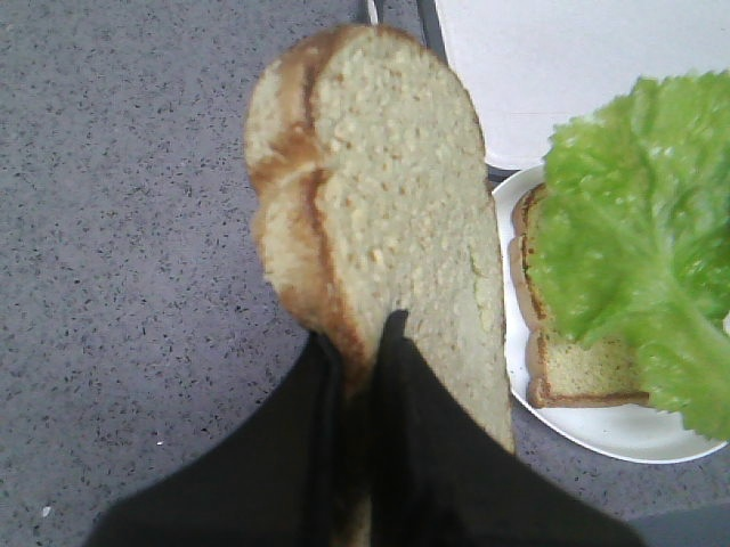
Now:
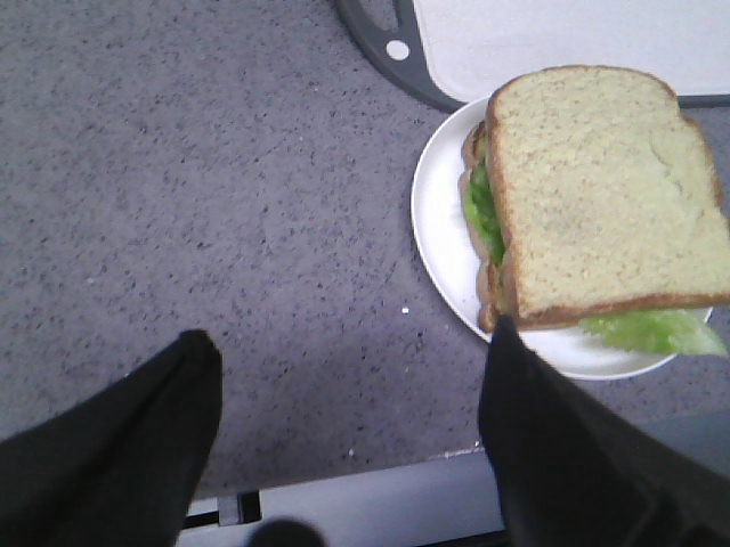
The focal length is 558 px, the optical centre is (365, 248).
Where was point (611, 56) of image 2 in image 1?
hidden
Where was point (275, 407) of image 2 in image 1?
hidden
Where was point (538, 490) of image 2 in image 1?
on the gripper
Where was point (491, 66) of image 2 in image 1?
[526, 134]
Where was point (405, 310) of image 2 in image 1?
hidden
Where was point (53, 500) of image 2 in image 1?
on the gripper
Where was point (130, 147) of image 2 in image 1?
[173, 207]
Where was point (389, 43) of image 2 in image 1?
hidden
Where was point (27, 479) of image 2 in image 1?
on the gripper
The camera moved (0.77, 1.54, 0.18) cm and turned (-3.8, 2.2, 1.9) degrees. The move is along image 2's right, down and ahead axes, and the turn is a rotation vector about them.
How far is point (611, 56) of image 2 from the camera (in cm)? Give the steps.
Match in image 1: hidden, so can't triangulate
Depth by eye ≈ 39.3 cm
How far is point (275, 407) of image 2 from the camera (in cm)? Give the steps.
Match in image 1: hidden, so can't triangulate
Depth by eye ≈ 27.7 cm
